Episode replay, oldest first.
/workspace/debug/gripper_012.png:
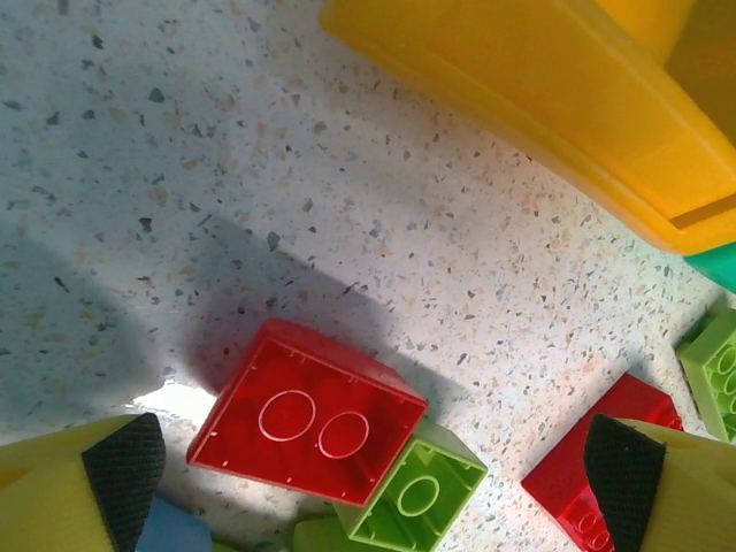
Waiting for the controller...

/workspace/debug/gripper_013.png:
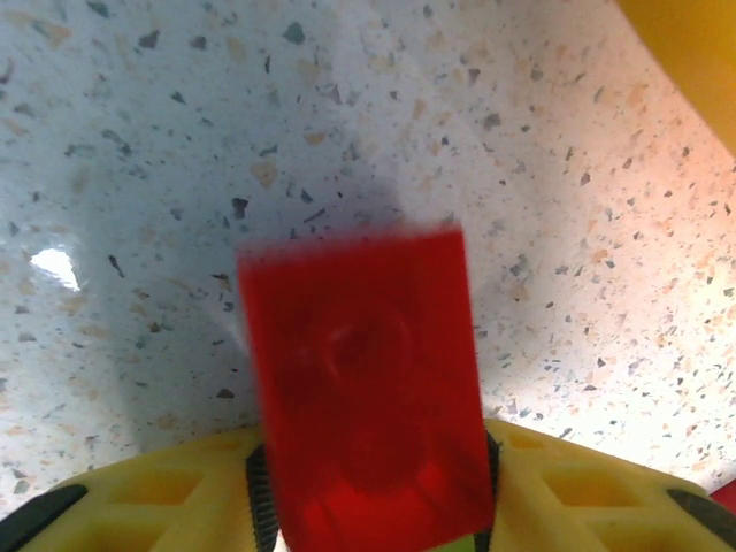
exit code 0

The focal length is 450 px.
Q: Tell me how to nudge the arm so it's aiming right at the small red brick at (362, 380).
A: 0.2 cm left; 2.9 cm up.
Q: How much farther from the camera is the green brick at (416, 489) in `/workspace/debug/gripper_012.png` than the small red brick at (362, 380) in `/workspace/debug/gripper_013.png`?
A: 6.1 cm.
